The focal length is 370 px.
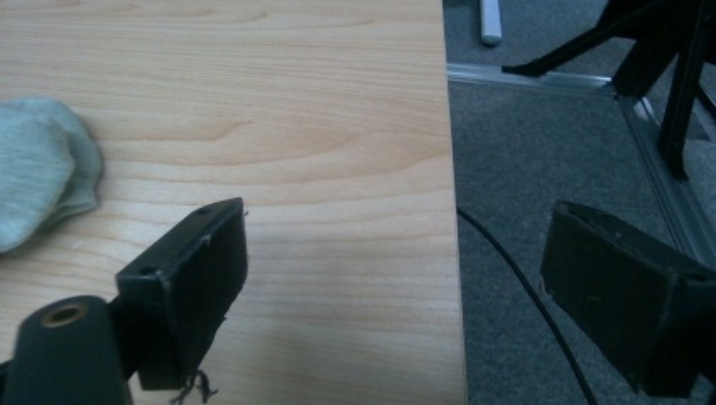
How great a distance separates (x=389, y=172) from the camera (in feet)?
0.484

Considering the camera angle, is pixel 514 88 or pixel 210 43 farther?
pixel 514 88

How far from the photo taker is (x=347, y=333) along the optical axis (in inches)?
4.31

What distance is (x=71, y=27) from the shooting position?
211 mm

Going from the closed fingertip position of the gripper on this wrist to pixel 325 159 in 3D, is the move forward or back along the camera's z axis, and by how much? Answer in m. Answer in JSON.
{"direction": "forward", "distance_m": 0.039}

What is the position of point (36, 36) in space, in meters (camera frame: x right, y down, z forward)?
(-0.180, -0.093, 0.205)

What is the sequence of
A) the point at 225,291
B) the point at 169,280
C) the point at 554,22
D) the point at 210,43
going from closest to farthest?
the point at 169,280 < the point at 225,291 < the point at 210,43 < the point at 554,22

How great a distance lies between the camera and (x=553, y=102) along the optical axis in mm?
866

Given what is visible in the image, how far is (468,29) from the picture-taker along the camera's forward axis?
1022mm

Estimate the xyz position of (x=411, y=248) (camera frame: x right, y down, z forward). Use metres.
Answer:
(0.019, 0.016, 0.127)

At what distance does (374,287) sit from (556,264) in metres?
0.054

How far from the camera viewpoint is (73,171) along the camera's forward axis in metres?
0.125

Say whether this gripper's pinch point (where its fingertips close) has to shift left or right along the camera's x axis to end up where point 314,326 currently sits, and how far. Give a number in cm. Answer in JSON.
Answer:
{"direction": "left", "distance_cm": 2.2}

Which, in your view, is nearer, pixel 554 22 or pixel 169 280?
pixel 169 280

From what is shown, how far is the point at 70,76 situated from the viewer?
18.3 centimetres

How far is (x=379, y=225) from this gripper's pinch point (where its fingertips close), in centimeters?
2.0

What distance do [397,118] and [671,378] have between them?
129mm

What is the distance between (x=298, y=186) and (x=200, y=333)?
79 millimetres

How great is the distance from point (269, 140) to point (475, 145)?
2.268 feet

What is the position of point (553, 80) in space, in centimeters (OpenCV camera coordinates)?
(49.2, -30.7, 91.8)

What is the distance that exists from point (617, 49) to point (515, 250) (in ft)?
2.214

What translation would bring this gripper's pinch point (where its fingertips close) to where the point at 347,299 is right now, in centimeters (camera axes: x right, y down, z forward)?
(-1.2, 2.4, 0.4)

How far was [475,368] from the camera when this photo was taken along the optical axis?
555mm

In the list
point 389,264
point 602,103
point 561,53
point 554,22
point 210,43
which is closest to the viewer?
point 389,264

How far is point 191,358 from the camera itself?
0.068 m

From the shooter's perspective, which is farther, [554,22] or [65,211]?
[554,22]
